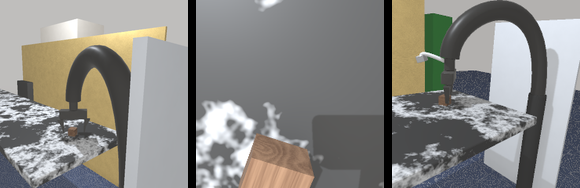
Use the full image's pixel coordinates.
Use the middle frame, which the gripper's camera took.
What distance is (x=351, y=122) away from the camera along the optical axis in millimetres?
165

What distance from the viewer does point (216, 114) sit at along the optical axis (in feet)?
0.525

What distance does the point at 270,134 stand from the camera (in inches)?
6.48

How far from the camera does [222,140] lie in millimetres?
164

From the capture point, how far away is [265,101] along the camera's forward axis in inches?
6.29

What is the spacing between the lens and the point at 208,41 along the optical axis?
5.93 inches

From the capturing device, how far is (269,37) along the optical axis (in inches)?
5.97

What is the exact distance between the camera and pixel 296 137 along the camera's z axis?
16.6cm

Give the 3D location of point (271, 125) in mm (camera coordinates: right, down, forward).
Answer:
(-12, 20, 163)

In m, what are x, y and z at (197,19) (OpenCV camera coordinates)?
(-0.051, -0.041, 0.148)
